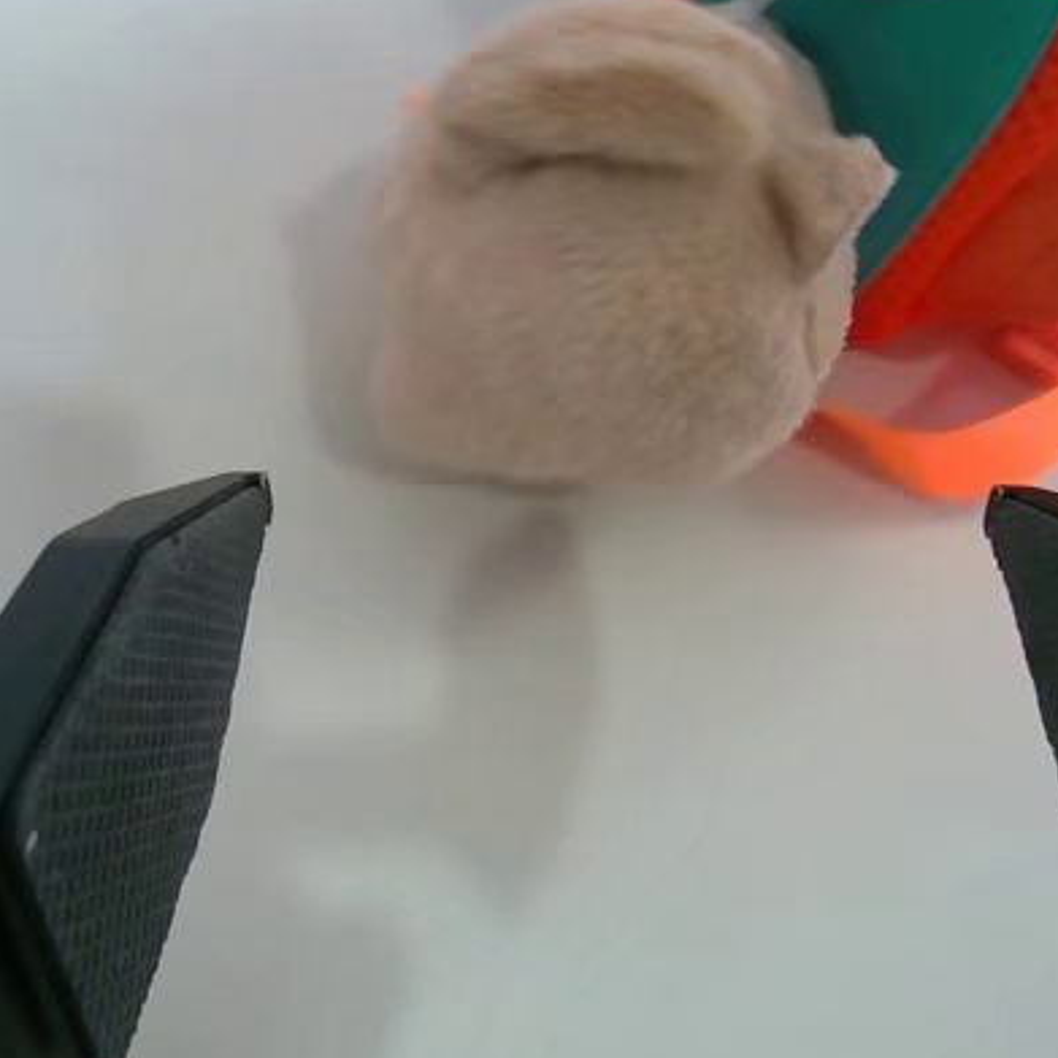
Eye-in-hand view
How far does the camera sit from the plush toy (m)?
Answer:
0.126
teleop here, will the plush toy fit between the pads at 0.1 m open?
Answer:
yep
